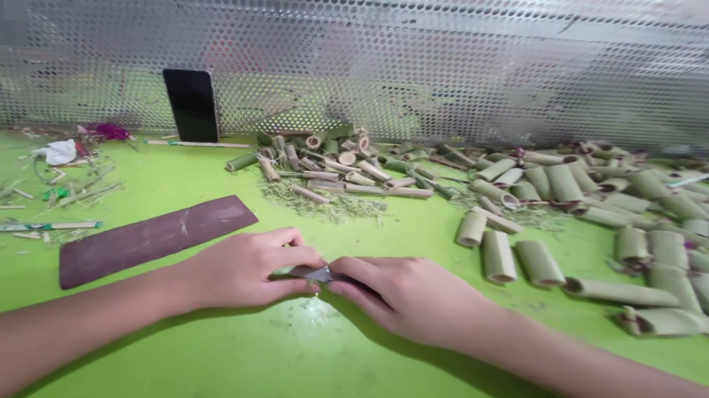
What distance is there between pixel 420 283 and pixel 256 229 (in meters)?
0.187

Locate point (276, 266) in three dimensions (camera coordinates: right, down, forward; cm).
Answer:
(-6.9, 7.9, 19.6)

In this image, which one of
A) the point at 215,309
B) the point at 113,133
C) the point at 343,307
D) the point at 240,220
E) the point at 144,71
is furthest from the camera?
the point at 144,71

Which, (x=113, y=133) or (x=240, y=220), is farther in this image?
(x=113, y=133)

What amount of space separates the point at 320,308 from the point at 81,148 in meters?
0.500

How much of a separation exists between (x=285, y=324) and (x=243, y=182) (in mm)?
255

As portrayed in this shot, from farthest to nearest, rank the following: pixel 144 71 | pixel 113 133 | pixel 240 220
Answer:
1. pixel 144 71
2. pixel 113 133
3. pixel 240 220

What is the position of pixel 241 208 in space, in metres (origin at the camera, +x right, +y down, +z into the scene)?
(-0.158, 0.020, 0.299)

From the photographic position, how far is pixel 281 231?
0.228 metres

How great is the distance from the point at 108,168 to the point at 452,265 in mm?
534

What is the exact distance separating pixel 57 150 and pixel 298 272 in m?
0.449

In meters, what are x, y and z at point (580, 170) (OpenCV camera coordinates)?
(0.335, -0.062, 0.514)

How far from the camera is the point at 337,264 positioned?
238mm

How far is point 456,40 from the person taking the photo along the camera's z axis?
0.459 metres

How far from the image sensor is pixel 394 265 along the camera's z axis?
23.6 cm

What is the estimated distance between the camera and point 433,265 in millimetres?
252

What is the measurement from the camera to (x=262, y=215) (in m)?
0.303

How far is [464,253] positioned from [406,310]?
0.597 ft

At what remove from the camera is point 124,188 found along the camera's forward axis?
255mm

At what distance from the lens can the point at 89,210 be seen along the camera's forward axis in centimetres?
21.1

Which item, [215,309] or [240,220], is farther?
[240,220]

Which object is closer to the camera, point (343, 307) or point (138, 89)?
point (343, 307)

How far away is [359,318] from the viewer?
9.17 inches
